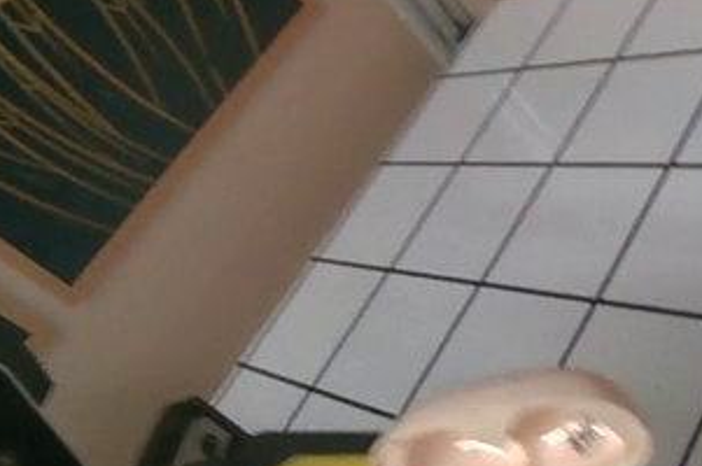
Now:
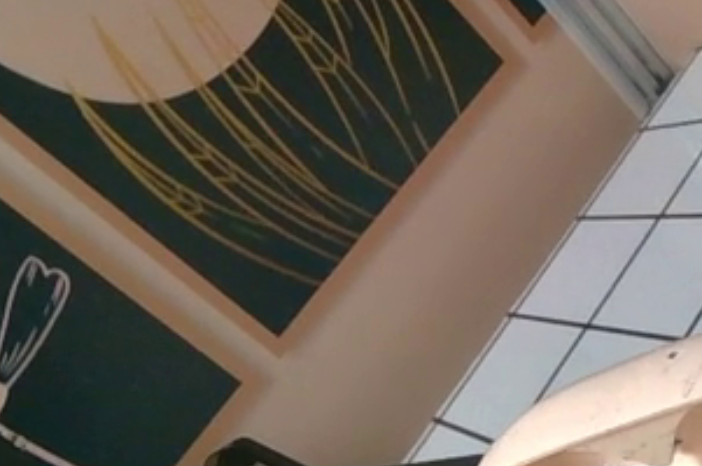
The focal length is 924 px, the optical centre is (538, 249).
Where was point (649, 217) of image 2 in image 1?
[449, 164]
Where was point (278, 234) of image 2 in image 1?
[66, 179]
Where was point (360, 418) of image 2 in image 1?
[160, 365]
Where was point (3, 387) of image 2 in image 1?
out of view
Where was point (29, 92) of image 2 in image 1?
out of view
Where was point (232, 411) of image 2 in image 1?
hidden
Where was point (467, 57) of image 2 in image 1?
out of view
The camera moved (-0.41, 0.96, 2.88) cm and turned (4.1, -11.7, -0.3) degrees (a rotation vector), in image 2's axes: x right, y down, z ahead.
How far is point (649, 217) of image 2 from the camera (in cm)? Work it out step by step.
Same point in image 1: (449, 164)
Lens distortion: small
Without the rotation = (449, 164) rotated by (-4.1, 11.7, 0.3) degrees = (639, 231)
Shift in y = 231 - 217 = 14 px
Pixels from centre = 231 - 249 = -18 px
Depth = (focal length * move down - pixels from centre * move ahead) / shift = (924 * 0.96 - (-18) * 2.88) / 14 = (887.04 - (-51.84)) / 14 = 938.88 / 14 = 67.1 cm
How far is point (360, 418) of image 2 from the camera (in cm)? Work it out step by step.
Same point in image 1: (160, 365)
Lens distortion: small
Without the rotation = (160, 365) rotated by (-4.1, 11.7, 0.3) degrees = (362, 423)
Shift in y = 423 - 418 = 5 px, too small to triangulate
Depth by eye: about 73.8 cm
